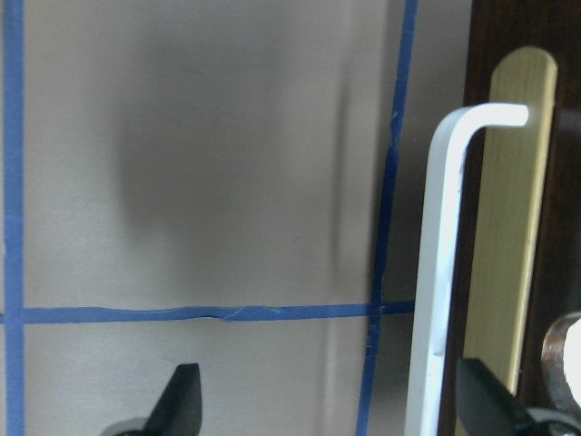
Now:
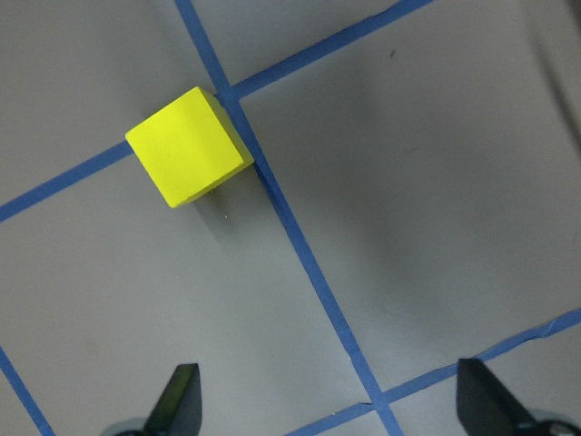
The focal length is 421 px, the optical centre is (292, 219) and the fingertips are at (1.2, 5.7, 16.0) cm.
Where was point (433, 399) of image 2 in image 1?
[79, 338]
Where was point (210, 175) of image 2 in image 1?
out of view
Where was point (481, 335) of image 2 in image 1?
[167, 293]
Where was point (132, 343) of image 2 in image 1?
out of view
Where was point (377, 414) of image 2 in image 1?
[3, 330]
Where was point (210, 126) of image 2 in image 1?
out of view
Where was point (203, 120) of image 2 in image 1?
out of view
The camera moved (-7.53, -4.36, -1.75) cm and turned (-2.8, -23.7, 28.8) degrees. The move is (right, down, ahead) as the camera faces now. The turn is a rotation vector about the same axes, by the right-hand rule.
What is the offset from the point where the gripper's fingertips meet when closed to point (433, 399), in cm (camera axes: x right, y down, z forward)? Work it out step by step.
Match in image 1: (79, 338)
Lens distortion: small
With the camera's turn undone = (79, 338) rotated by (2.8, 23.7, -28.8) degrees = (332, 347)
Parallax in x = 332 − 433 = -101 px
Pixels from centre = 332 − 292 = 40 px
Depth = (focal length × move right − pixels from centre × move ahead) ÷ parallax = (421 × (-7.53) − 40 × (-1.75)) ÷ (-101) = (-3170.13 − (-70)) ÷ (-101) = -3100.13 ÷ (-101) = 30.7 cm
Right of the camera = (x − centre x) × depth ÷ focal length = (433 − 292) × 30.7 ÷ 421 = 10.3 cm
Down from the camera = (y − centre y) × depth ÷ focal length = (399 − 219) × 30.7 ÷ 421 = 13.1 cm
From the fingertips = (right, down, depth) − fingertips = (10.3, 13.1, 30.7) − (1.2, 5.7, 16.0) = (9.1, 7.4, 14.7) cm
If I closed now, would that point be between the fingertips? no
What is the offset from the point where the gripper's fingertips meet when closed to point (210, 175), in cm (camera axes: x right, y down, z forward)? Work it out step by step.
Match in image 1: out of view, so can't triangulate
Estimated depth ≈ 24.1 cm
Right of the camera = (x − centre x) × depth ÷ focal length = (210 − 292) × 24.1 ÷ 421 = -4.7 cm
Down from the camera = (y − centre y) × depth ÷ focal length = (175 − 219) × 24.1 ÷ 421 = -2.5 cm
From the fingertips = (right, down, depth) − fingertips = (-4.7, -2.5, 24.1) − (1.2, 5.7, 16.0) = (-5.9, -8.2, 8.1) cm
If I closed now, would that point be between the fingertips? no
